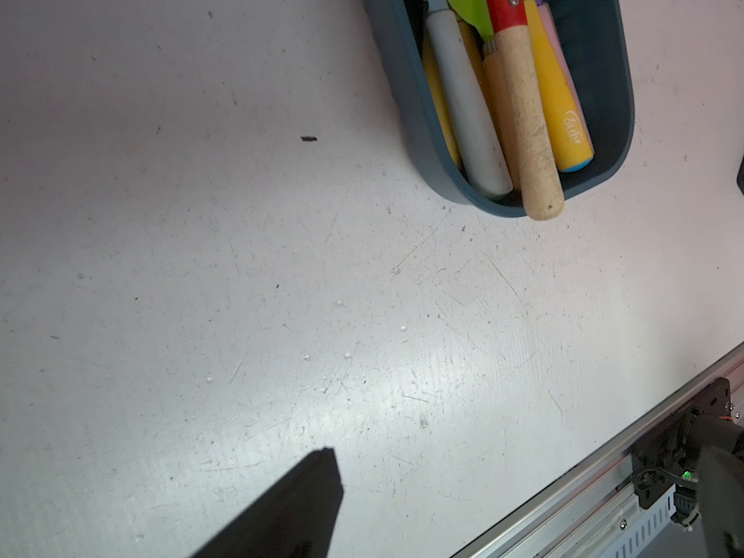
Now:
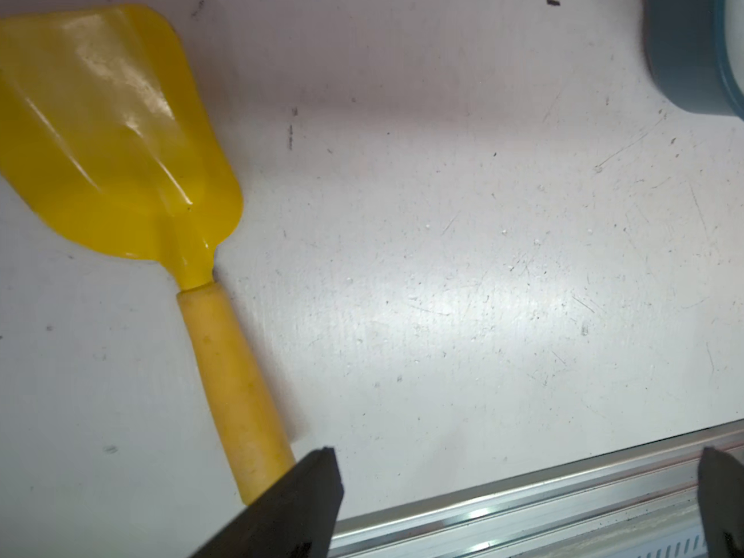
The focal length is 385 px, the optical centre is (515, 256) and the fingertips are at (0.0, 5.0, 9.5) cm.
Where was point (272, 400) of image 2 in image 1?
out of view
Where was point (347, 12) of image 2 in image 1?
[55, 189]
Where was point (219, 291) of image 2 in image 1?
out of view
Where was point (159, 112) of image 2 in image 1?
out of view
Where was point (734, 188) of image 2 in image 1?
[531, 253]
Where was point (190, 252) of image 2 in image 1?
out of view
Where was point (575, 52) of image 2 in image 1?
[344, 176]
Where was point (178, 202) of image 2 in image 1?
out of view
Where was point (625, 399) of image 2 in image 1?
[486, 472]
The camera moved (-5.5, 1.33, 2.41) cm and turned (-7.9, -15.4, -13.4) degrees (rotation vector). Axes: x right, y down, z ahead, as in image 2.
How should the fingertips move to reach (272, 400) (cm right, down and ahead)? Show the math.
In image 1: out of view, so can't triangulate
Depth ≈ 20.4 cm
Right of the camera ≈ -12.9 cm
Down from the camera ≈ 7.1 cm
Offset = (right, down, depth) - fingertips = (-12.9, 7.1, 20.4) - (0.0, 5.0, 9.5) = (-12.9, 2.1, 10.9) cm
Between the fingers? no
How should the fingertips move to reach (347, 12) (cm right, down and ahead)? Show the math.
In image 1: (55, 189)
Lens distortion: small
Corrected for the turn = (55, 189) rotated by (7.9, 15.4, 13.4) degrees = (261, 78)
Shift in x = 261 - 347 = -86 px
Pixels from centre = 261 - 515 = -254 px
Depth = (focal length * move right - pixels from centre * move ahead) / shift = (385 * (-5.5) - (-254) * 2.41) / (-86) = (-2117.5 - (-612.14)) / (-86) = -1505.36 / (-86) = 17.5 cm
Right of the camera ≈ -7.7 cm
Down from the camera ≈ -10.4 cm
Offset = (right, down, depth) - fingertips = (-7.7, -10.4, 17.5) - (0.0, 5.0, 9.5) = (-7.7, -15.4, 8.0) cm
Between the fingers? no
